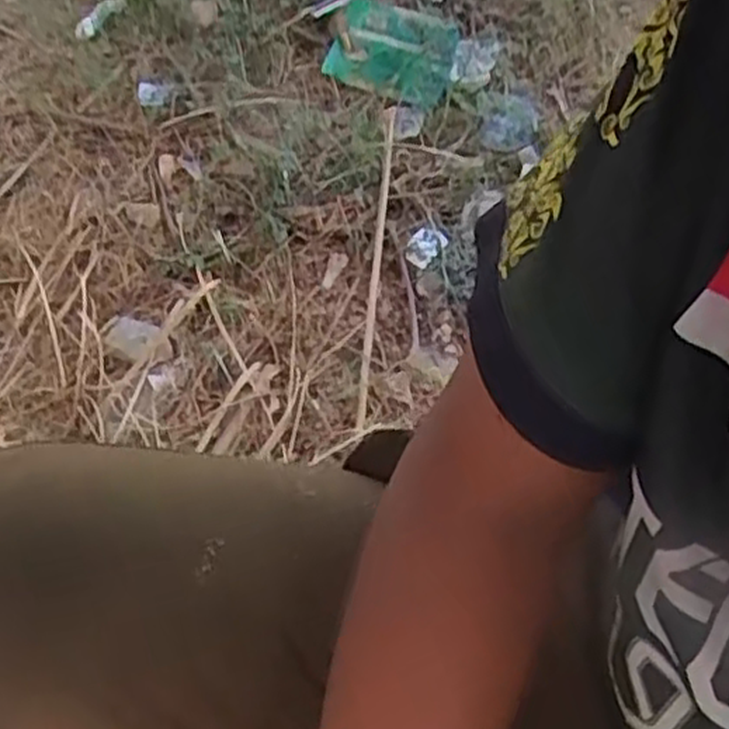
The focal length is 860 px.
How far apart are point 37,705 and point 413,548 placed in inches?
6.63

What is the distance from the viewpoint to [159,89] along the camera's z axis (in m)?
1.12

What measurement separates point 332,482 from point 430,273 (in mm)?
573

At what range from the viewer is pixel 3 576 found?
35.2 centimetres

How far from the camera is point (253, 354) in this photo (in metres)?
0.93

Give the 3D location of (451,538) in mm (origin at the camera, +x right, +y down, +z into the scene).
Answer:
(32, 65, 320)

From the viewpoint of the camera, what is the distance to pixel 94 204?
104.5 cm

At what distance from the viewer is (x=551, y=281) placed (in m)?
0.28

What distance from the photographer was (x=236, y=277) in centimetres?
96.6

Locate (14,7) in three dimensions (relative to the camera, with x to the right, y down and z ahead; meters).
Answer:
(-0.478, -0.487, 1.193)

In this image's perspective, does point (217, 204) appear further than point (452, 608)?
Yes

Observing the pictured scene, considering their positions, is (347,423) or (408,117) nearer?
(347,423)

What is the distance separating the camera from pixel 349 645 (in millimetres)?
340

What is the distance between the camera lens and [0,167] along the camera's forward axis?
3.575ft

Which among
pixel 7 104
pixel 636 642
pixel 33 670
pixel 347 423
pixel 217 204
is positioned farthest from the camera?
pixel 7 104

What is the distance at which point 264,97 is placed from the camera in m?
1.09

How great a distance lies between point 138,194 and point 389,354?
0.38 m

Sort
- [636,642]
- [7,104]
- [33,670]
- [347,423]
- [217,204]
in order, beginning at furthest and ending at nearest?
[7,104] > [217,204] > [347,423] > [33,670] > [636,642]

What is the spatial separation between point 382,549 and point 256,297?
2.126ft

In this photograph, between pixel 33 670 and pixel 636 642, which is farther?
pixel 33 670

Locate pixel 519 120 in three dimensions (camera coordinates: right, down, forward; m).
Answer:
(0.187, -0.296, 1.051)

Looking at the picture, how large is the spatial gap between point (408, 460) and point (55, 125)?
3.073 ft

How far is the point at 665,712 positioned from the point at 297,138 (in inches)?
33.44
